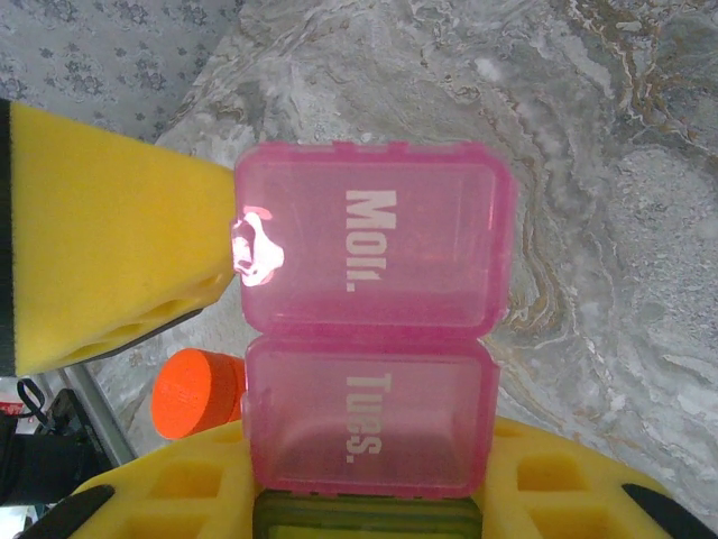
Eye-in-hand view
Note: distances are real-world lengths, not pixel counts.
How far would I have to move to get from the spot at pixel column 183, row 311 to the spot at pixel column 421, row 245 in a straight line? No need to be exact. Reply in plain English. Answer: That's roughly 57 mm.
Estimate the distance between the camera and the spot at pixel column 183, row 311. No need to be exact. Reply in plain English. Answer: The depth is 94 mm.
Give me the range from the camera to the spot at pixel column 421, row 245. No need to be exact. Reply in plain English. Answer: Its depth is about 66 mm.
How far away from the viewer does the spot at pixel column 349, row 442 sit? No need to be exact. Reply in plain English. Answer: Roughly 71 mm.
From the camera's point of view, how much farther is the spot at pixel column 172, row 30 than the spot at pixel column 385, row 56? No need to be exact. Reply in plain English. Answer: Depth difference is 211 mm.
